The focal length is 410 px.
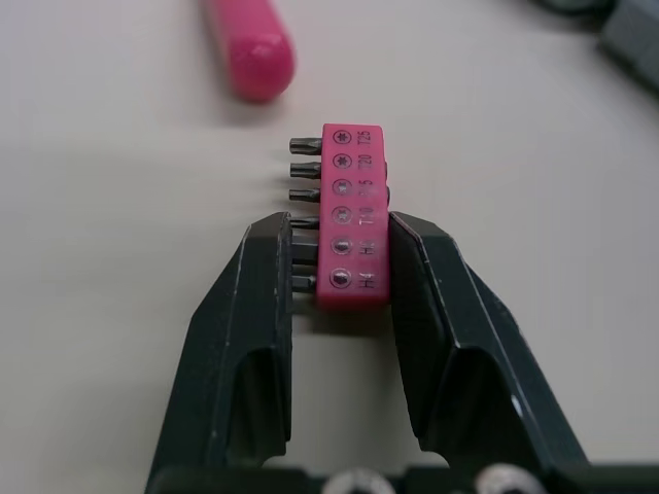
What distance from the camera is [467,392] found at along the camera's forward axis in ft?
0.203

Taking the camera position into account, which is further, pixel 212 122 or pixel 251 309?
pixel 212 122

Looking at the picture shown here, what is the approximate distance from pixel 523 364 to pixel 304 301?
51mm

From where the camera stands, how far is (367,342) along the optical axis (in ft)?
0.299

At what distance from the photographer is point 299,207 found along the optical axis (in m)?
0.105

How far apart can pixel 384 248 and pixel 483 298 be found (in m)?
0.028

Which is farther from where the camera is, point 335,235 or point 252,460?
point 335,235

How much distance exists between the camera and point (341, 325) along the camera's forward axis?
0.093m

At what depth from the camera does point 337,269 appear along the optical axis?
0.087 meters

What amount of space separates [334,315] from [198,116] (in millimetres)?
73

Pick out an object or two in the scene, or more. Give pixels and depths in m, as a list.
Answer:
- pink plastic bit holder (351, 166): 0.098 m

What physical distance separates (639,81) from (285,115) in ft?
0.464

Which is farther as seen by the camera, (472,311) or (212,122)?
(212,122)

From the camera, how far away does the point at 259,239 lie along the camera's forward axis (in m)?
0.074

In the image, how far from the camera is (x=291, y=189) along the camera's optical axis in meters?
0.105

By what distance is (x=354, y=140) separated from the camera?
0.102 meters

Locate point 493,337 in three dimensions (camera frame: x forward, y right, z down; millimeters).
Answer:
(60, 24, 13)

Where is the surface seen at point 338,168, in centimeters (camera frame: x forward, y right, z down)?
(9.7, 0.2, -1.9)
